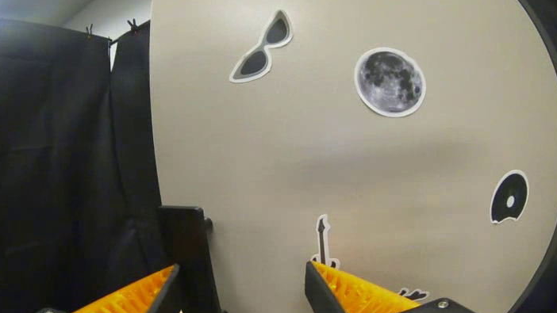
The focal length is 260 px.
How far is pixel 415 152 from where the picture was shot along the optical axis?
0.445 feet

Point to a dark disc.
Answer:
[509, 196]

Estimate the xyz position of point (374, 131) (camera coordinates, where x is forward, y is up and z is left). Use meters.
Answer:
(0.142, 0.017, -0.056)

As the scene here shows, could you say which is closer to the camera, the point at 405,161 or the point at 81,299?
the point at 405,161

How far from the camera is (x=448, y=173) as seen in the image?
5.12 inches

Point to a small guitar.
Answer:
[322, 242]

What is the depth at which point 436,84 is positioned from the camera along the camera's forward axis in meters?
0.131

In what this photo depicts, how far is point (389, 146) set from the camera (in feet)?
0.459

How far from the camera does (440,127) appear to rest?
0.431ft

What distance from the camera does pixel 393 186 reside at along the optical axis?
0.139 m

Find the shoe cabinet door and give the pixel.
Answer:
(363,182)

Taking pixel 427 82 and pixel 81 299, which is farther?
pixel 81 299

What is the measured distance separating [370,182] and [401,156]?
2.5 centimetres

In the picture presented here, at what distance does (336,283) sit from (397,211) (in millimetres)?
58

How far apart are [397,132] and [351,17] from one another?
8.9 centimetres

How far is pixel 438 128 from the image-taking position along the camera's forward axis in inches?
5.18

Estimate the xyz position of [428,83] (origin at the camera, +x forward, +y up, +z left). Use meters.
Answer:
(0.132, 0.050, -0.092)

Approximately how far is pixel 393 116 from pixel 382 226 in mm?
72

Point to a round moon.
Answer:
(390, 82)

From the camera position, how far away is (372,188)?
14.3 centimetres
